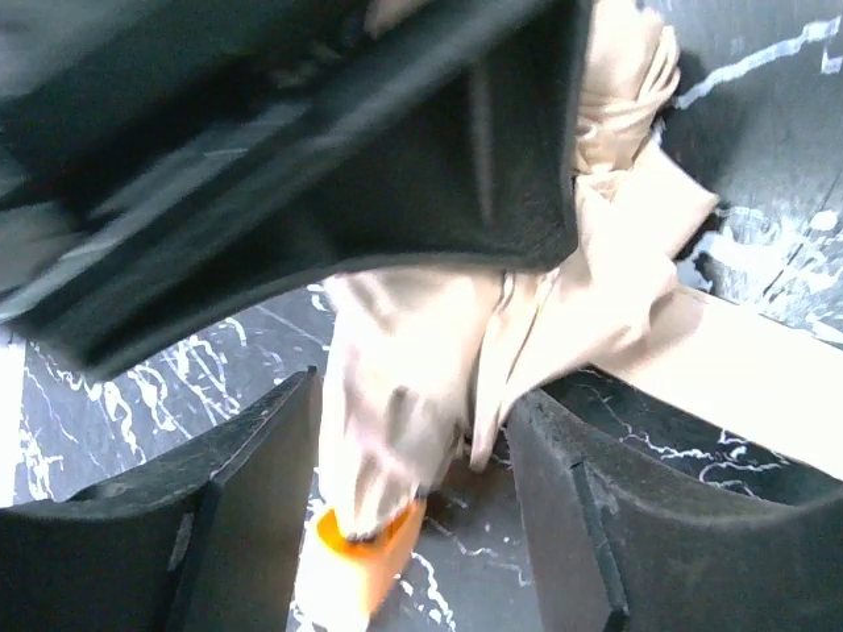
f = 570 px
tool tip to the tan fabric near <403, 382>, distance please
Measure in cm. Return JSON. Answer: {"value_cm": 0.9}
